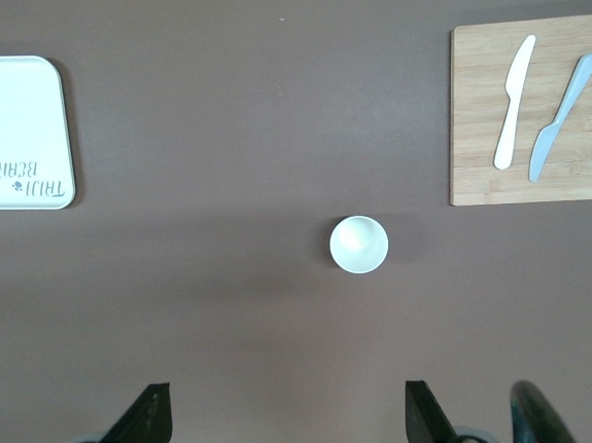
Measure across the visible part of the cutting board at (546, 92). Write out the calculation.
Physical span ≈ 23.9 cm
Endpoints: (546, 20), (546, 200)
Span in pixels = 200 - 20 = 180 px
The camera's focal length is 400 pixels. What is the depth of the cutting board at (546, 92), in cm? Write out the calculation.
Depth = focal length · physical span / span in pixels = 400 · 23.9 / 180 = 53.1 cm
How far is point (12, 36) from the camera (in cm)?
56.9
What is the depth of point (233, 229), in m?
0.611
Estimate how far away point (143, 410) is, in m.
0.127
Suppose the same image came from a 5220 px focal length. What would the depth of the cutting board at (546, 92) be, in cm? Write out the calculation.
Depth = focal length · physical span / span in pixels = 5220 · 23.9 / 180 = 693.1 cm
